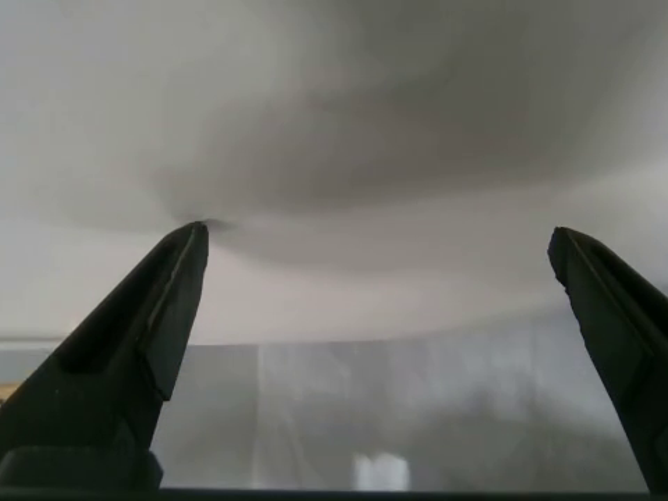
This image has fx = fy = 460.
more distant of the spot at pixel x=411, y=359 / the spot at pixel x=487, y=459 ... The spot at pixel x=411, y=359.
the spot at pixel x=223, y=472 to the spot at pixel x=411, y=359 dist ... 414 mm.
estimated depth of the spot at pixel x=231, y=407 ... 870 mm.
